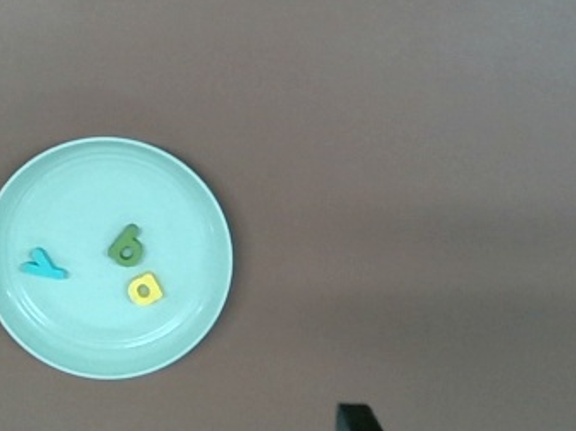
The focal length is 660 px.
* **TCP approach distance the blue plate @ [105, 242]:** 37.5 centimeters
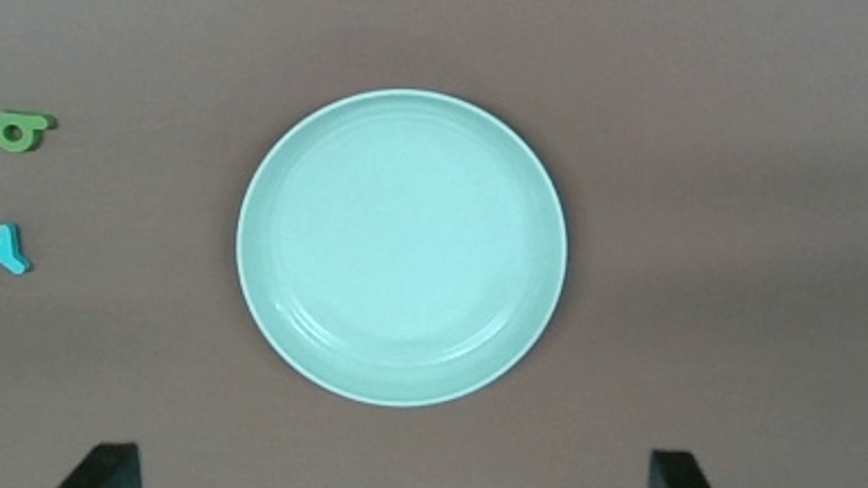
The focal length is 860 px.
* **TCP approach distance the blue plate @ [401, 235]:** 37.2 centimeters
